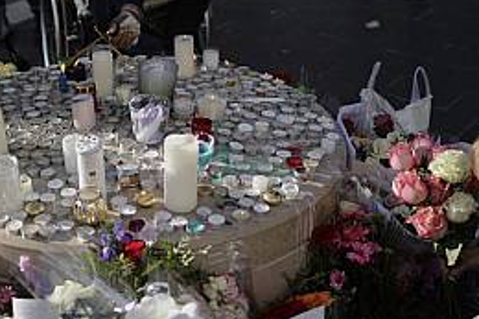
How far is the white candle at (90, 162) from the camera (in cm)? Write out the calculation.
Endpoints: (88, 135), (93, 198)
Physical size ~ 17.7 cm
Size in pixels = sqrt((93 - 88)**2 + (198 - 135)**2) = 63 px
Focal length ~ 820 px
Depth = focal length * physical size / size in pixels = 820 * 17.7 / 63 = 230.4 cm
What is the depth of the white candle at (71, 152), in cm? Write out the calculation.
Endpoints: (70, 132), (68, 175)
Physical size ~ 12.8 cm
Size in pixels = sqrt((70 - 68)**2 + (175 - 132)**2) = 43 px
Depth = focal length * physical size / size in pixels = 820 * 12.8 / 43 = 244.1 cm
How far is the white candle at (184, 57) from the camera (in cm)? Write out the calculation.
Endpoints: (183, 35), (187, 78)
Physical size ~ 16.8 cm
Size in pixels = sqrt((187 - 183)**2 + (78 - 35)**2) = 43 px
Depth = focal length * physical size / size in pixels = 820 * 16.8 / 43 = 320.4 cm
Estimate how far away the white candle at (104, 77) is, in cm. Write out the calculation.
Endpoints: (103, 46), (103, 100)
Physical size ~ 19.3 cm
Size in pixels = 100 - 46 = 54 px
Depth = focal length * physical size / size in pixels = 820 * 19.3 / 54 = 293.1 cm
